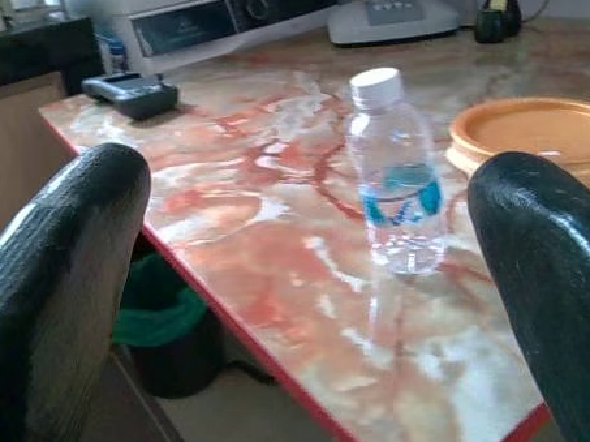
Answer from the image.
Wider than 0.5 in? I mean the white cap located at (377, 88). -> yep
